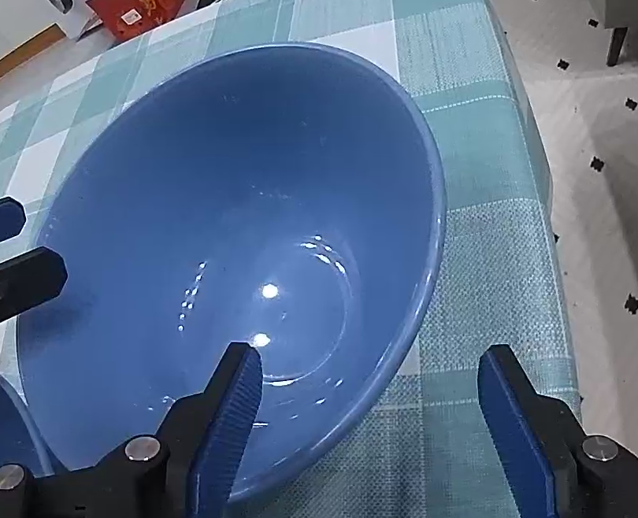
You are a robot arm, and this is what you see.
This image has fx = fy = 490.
Operator: Please determine how far apart the spot at pixel (134, 138) and the spot at pixel (495, 57) are. I need it in cm. Answer in JSON.
Robot: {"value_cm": 19.5}
Operator: Of the two, the spot at pixel (357, 86) and the spot at pixel (134, 138), which one is farther back? Answer in JSON.
Robot: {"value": "spot at pixel (134, 138)"}
Operator: Looking at this photo, what's the depth of the spot at pixel (495, 57), in cm? Answer in JSON.
Robot: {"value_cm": 24.1}
Operator: What is the true 3D distance from the spot at pixel (402, 393) to the spot at pixel (138, 275), in cm? Answer in JSON.
Robot: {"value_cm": 12.6}
Operator: How far does the spot at pixel (138, 275) lie from the point of view of this shot, in cm? Answer in JSON.
Robot: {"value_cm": 20.8}
